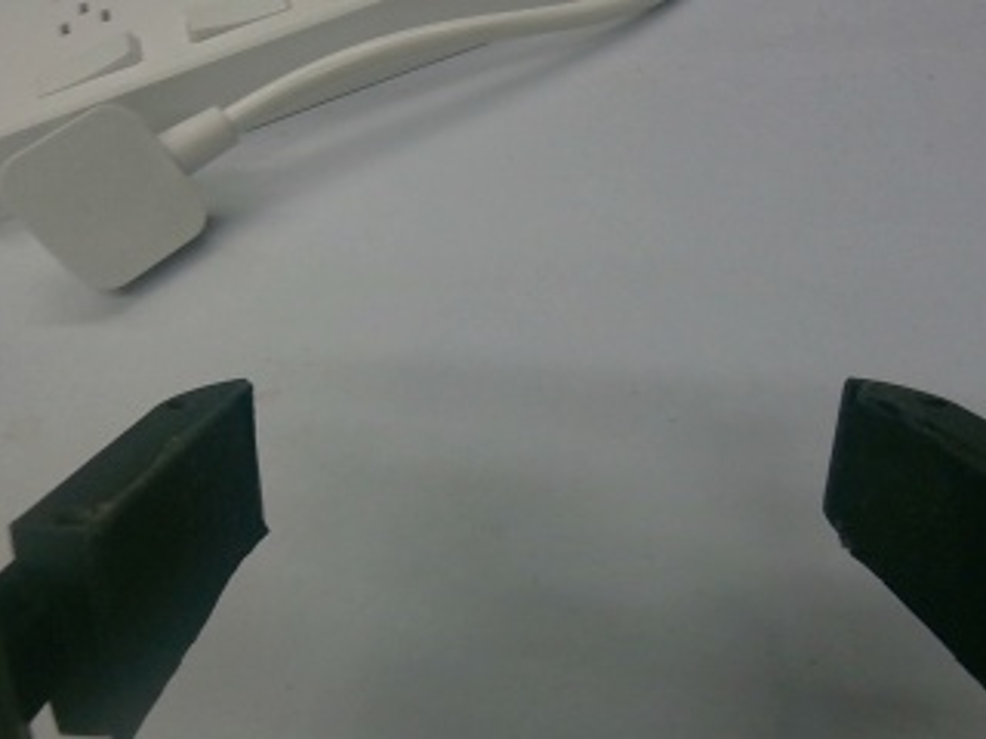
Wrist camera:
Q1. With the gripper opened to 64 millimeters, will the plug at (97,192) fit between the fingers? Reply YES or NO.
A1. YES

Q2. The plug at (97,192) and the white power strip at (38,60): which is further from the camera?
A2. The white power strip is the farther one.

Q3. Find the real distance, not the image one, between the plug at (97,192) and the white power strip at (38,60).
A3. Straight line: 0.072 meters.

